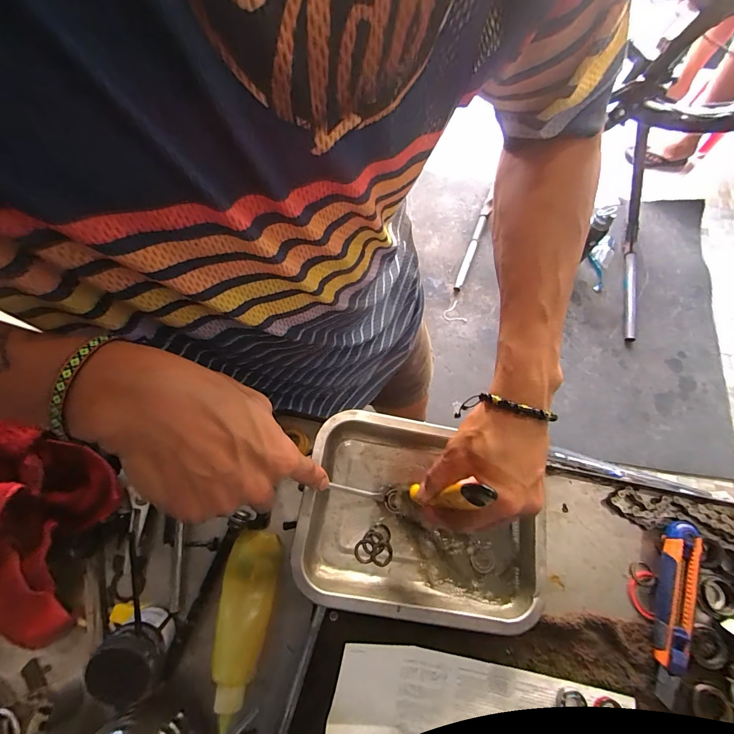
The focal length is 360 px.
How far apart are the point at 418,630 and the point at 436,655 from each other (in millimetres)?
26

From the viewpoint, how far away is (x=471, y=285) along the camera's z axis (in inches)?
63.22

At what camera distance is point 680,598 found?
381mm

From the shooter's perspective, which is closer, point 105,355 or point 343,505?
point 105,355

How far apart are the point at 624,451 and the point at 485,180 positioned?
1.42m

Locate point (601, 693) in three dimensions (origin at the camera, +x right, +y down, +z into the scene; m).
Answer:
(0.233, 0.325, 0.357)

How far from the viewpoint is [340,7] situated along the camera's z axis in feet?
0.47

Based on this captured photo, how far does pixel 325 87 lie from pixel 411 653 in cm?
46.2

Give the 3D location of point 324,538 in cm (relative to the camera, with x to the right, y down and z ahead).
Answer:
(-4.6, 18.6, 39.2)

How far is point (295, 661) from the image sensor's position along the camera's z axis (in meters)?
0.37

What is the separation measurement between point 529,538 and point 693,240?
2.06 meters

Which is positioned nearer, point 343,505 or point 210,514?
point 210,514

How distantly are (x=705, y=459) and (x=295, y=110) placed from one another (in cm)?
187.0

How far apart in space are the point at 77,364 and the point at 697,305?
2.14m

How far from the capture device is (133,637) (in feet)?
1.05

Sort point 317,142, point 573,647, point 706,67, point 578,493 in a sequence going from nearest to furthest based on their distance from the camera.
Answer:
point 317,142, point 573,647, point 578,493, point 706,67

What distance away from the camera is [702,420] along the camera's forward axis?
144.6cm

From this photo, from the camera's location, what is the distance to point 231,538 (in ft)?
1.32

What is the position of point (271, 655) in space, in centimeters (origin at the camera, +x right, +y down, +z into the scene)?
(-9.9, 29.9, 37.3)

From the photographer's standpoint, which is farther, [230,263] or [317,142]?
[230,263]

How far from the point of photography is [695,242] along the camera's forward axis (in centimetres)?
171.0

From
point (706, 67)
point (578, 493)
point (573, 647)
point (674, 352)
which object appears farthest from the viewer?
point (706, 67)

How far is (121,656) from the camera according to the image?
0.32 metres
